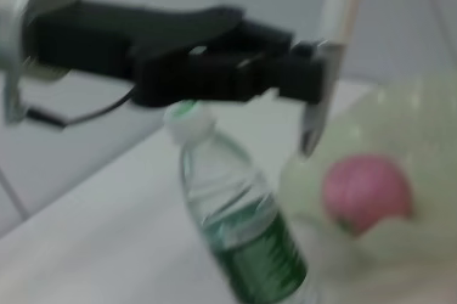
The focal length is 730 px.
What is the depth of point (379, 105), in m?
0.661
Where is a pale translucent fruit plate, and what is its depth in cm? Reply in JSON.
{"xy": [455, 119], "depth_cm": 62.9}
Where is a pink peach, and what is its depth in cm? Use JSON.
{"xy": [368, 190], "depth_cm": 55.1}
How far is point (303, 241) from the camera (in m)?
0.622
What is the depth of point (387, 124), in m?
0.656
